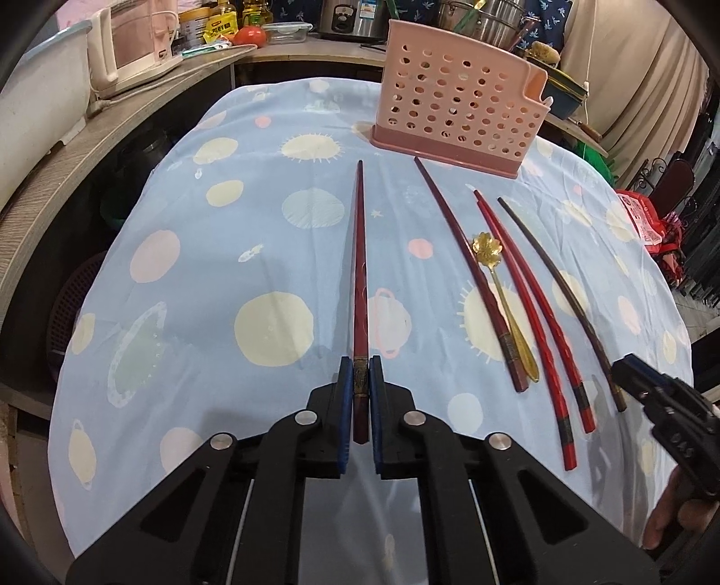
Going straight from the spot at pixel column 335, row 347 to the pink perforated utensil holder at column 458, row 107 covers 252 mm.
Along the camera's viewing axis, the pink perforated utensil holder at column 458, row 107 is 220 mm out.
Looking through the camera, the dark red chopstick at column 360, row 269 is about 177 mm away.
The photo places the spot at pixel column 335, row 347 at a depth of 152 mm.
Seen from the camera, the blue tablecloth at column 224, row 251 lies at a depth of 175 mm.
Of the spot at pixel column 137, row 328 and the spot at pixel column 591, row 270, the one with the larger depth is the spot at pixel column 591, row 270.
